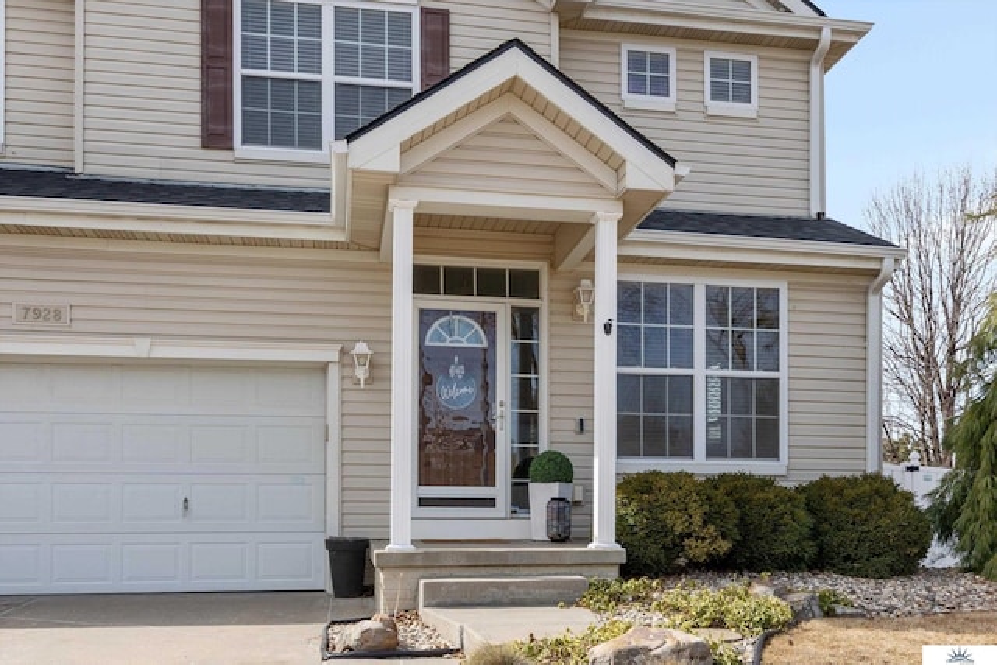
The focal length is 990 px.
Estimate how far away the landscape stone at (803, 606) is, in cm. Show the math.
Endpoints: (782, 598), (818, 598)
Physical size ≈ 24.2 cm
Apparent size = 818 - 782 = 36 px
Distance = focal length × physical size / apparent size = 990 × 24.2 / 36 = 665.5 cm
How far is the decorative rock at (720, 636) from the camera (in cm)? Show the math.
Endpoints: (691, 631), (743, 638)
Physical size ≈ 30.8 cm
Apparent size = √((743 - 691)² + (638 - 631)²) = 52 px
Distance = focal length × physical size / apparent size = 990 × 30.8 / 52 = 586.4 cm
